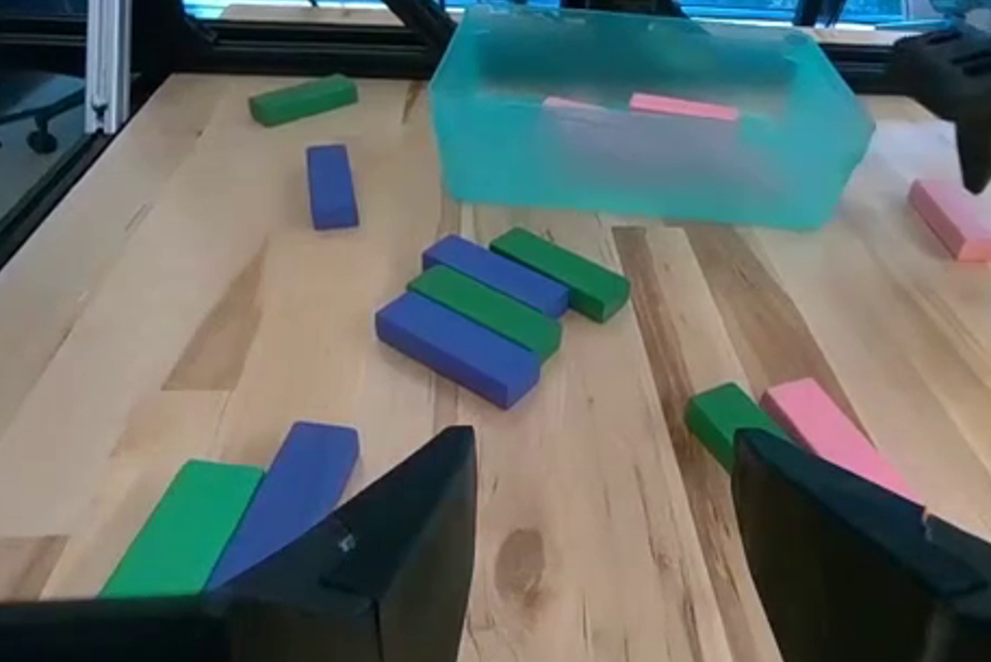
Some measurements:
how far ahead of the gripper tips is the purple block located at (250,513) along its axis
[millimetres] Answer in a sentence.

Along the tool axis, the purple block located at (250,513) sits beyond the tool tip by 103 millimetres.

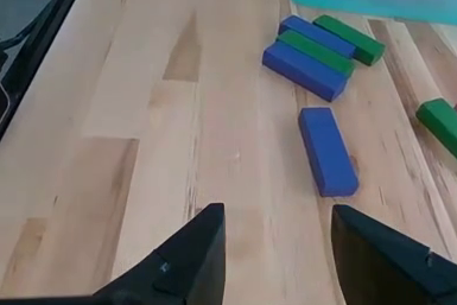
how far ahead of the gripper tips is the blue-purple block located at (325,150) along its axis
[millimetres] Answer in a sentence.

Along the tool axis, the blue-purple block located at (325,150) sits beyond the tool tip by 168 millimetres.

